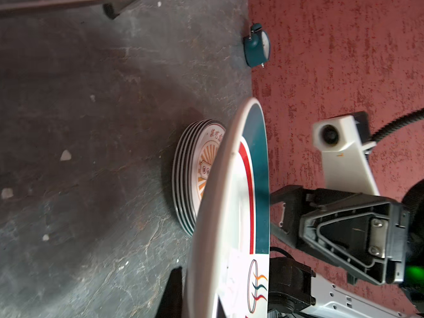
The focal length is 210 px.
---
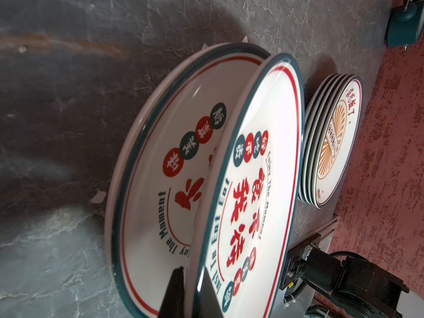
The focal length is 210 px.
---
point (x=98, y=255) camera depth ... 127 mm
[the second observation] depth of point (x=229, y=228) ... 129 mm
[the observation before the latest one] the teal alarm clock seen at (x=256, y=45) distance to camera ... 609 mm
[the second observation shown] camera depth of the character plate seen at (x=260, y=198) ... 178 mm
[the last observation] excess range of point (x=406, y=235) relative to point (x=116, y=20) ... 538 mm
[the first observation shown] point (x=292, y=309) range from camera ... 404 mm
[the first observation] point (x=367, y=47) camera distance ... 634 mm
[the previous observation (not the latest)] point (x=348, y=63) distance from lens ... 655 mm
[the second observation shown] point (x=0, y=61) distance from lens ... 75 mm
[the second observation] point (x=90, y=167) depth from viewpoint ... 111 mm
